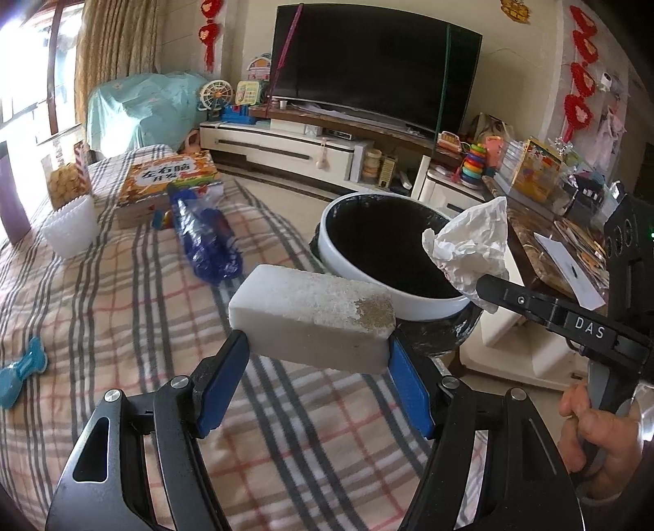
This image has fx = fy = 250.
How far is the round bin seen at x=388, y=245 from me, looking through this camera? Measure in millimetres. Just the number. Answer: 371
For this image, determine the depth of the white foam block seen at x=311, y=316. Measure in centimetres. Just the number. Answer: 10.8
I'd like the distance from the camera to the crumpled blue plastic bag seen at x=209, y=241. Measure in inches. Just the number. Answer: 7.4
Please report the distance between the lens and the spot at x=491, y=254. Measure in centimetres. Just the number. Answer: 14.5
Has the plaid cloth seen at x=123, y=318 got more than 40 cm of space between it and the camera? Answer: No.
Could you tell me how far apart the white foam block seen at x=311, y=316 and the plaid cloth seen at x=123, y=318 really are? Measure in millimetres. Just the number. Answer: 179
